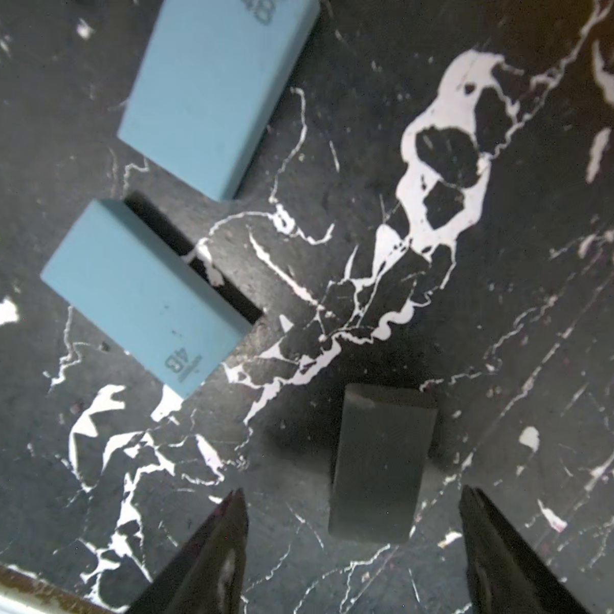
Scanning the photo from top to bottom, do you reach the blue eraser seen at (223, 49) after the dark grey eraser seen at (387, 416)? no
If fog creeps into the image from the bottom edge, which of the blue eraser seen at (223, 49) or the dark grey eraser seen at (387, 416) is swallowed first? the dark grey eraser
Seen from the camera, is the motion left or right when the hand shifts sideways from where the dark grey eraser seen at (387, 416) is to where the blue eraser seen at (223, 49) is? left
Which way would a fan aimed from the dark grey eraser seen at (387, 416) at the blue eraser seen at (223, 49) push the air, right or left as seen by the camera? left
